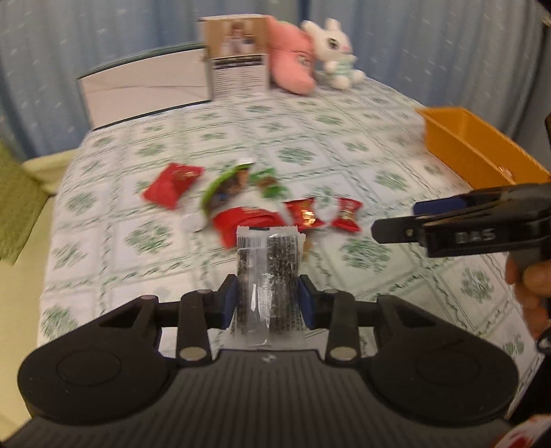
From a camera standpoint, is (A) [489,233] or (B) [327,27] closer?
(A) [489,233]

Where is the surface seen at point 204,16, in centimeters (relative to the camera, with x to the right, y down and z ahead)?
(-20.0, -62.3, 59.9)

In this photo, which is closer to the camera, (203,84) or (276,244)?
(276,244)

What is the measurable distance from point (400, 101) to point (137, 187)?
24.05 inches

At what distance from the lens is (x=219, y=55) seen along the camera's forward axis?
1.479ft

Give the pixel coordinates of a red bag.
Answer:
(247, 221)

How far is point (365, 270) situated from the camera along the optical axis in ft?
0.726

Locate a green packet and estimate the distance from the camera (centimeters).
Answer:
[223, 188], 26.4 centimeters

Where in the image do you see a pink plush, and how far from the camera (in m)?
(293, 59), 0.505 m

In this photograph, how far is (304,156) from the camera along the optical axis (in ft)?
1.141

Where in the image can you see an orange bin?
[475,148]

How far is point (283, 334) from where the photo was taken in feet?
0.439

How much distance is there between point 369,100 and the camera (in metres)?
0.525

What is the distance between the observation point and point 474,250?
106 mm

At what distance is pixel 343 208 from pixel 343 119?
0.811 feet

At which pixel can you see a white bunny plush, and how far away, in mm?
[338,52], 497 mm

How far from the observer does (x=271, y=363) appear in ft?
0.189

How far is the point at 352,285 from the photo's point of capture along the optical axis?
0.693 ft

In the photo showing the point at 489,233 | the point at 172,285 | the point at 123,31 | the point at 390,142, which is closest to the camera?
the point at 489,233

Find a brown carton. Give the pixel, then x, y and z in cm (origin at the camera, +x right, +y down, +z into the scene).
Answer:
(237, 55), at (-6.6, -34.2, 46.4)

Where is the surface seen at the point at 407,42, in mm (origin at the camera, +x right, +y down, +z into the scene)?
(518, -652, 686)

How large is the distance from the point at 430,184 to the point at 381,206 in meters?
0.108

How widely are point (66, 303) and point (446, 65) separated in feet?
4.318
